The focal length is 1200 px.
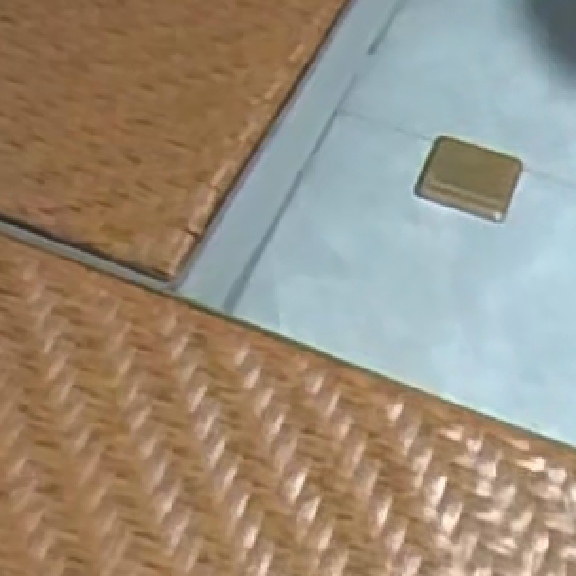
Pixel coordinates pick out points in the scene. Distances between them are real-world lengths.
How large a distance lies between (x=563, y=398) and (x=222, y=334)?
0.644m

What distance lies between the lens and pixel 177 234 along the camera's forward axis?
2.897ft

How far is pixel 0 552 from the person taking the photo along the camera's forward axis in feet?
2.373

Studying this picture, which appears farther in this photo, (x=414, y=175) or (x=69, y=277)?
(x=414, y=175)

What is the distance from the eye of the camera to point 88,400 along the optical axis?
791 millimetres

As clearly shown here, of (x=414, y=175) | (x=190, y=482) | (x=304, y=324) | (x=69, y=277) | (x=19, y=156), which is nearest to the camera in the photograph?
(x=190, y=482)

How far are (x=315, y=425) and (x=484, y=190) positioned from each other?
0.812m

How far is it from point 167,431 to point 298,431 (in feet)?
0.279

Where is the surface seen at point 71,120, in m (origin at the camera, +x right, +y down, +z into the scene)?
(-0.176, -0.136, 0.956)

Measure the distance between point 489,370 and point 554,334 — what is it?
9.5 centimetres

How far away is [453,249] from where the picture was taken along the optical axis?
4.783 feet

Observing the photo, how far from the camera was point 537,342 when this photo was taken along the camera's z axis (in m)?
1.389

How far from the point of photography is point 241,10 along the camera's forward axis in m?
1.036

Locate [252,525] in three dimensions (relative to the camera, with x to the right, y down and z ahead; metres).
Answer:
(-0.022, 0.145, 0.750)

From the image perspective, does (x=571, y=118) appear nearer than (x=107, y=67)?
No

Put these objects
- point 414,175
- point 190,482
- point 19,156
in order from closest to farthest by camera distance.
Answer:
1. point 190,482
2. point 19,156
3. point 414,175

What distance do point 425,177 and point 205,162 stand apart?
2.118 ft

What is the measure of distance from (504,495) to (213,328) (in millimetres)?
220

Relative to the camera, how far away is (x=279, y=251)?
4.572 ft

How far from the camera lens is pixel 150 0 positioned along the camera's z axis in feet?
3.435

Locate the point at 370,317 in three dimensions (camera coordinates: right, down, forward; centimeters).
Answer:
(9.3, 3.2, 137.4)

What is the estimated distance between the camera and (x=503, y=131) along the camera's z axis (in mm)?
1572
